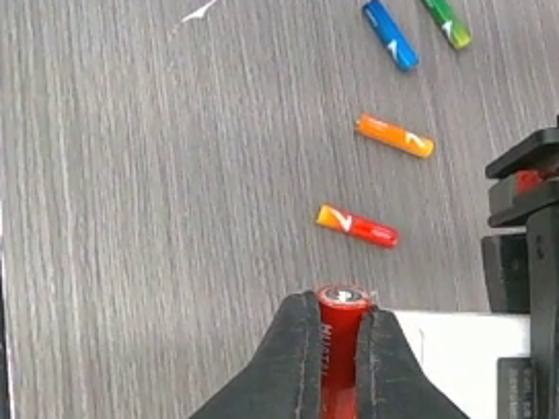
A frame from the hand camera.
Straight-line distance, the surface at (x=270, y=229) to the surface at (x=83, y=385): 11.2 cm.
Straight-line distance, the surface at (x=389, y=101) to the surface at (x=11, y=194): 19.6 cm.
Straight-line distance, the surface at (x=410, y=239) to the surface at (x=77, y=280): 16.7 cm.
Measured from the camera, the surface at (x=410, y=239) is 42.0 cm away.
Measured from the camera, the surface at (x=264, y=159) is 40.7 cm away.
